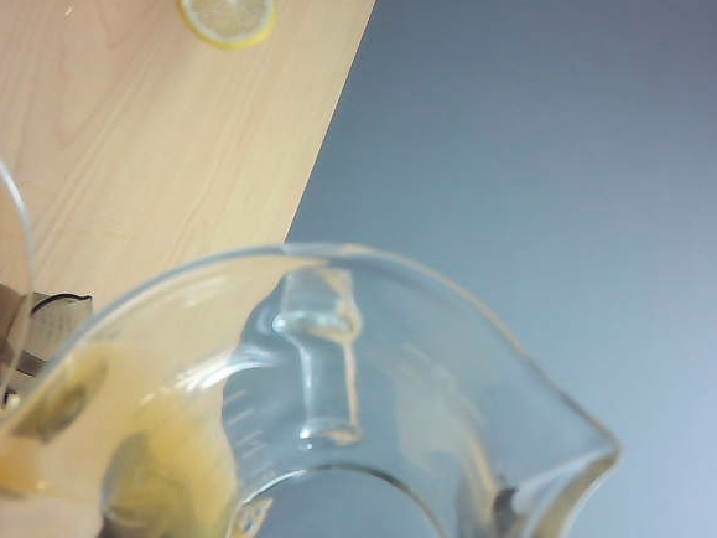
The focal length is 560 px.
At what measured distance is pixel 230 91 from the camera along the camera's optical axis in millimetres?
517

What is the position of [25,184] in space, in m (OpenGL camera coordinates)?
(-0.190, 0.049, -0.331)

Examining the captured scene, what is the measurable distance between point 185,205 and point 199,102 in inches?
3.43

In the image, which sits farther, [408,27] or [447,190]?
[408,27]

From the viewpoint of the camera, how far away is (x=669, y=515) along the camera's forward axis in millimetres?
639

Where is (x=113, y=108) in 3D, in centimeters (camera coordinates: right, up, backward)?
(-16.3, 10.7, -38.4)

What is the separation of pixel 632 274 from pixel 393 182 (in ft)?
1.154

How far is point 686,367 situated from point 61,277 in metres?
0.690

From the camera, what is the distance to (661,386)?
68.7 cm

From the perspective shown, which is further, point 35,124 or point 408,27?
point 408,27

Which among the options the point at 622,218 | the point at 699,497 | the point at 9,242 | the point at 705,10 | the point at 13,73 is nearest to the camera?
the point at 13,73

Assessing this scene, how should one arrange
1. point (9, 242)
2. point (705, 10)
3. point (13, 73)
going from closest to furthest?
point (13, 73)
point (9, 242)
point (705, 10)

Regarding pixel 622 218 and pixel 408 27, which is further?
pixel 408 27

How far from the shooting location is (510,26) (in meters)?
0.921

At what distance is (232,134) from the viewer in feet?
1.765

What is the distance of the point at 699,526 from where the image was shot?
634mm

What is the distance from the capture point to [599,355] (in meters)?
0.707

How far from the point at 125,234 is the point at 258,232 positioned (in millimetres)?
226

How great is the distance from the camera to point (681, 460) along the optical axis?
656 millimetres

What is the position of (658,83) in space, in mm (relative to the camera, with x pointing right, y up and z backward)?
(452, 279, -838)

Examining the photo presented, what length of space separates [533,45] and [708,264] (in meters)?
0.431

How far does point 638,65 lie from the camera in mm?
856

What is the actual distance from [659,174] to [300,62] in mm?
518
